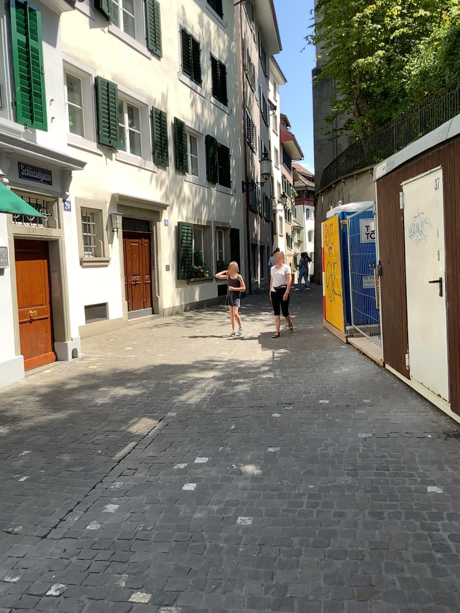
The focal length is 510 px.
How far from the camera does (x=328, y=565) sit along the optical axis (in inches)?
98.5

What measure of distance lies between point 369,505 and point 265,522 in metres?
0.63

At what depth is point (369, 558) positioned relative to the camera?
2.53 m

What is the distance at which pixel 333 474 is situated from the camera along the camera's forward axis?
351 centimetres

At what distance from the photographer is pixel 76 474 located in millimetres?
3768

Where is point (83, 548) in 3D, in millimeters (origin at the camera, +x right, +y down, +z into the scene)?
(-809, 1340, 2805)

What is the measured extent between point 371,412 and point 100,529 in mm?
2724

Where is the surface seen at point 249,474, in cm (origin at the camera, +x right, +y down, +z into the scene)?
(13, 120, 361)

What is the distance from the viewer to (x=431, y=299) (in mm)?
4605

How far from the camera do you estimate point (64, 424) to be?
487 cm

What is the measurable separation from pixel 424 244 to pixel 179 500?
3.11 meters

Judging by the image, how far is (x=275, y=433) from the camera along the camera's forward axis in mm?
4395

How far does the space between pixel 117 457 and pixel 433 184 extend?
136 inches

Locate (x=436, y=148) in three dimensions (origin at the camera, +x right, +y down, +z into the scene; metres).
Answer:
(1.74, -1.33, 4.33)

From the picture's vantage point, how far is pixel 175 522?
302 cm

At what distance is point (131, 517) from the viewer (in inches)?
122
